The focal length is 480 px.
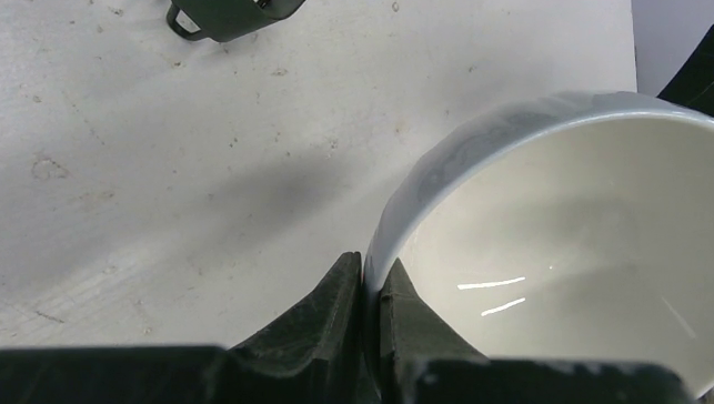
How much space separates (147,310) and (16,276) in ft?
0.18

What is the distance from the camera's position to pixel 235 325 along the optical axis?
0.27m

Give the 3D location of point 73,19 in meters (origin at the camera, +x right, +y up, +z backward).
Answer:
(-0.118, 0.077, -0.210)

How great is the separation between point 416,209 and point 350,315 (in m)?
0.03

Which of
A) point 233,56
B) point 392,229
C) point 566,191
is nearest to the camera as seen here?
point 392,229

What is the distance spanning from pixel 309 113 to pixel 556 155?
0.17 m

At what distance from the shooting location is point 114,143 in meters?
0.22

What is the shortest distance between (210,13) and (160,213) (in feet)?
0.32

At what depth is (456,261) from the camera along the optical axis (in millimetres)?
174

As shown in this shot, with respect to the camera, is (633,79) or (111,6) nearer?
(111,6)

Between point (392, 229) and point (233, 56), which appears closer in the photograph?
point (392, 229)

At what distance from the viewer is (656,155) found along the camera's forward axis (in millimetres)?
131

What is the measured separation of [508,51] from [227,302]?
12.17 inches

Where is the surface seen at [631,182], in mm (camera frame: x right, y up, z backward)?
(88, 6, -148)

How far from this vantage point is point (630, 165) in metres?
0.14

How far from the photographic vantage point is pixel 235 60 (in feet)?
0.84

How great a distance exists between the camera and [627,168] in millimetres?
143

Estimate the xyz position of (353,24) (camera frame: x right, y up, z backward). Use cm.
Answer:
(-0.1, 11.1, -30.3)

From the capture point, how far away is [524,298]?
0.577 ft

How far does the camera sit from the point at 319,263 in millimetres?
302

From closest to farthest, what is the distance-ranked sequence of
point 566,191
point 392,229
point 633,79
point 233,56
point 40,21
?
point 392,229
point 566,191
point 40,21
point 233,56
point 633,79

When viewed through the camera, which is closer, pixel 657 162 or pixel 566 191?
pixel 657 162

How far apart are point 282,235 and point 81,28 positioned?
0.14 m
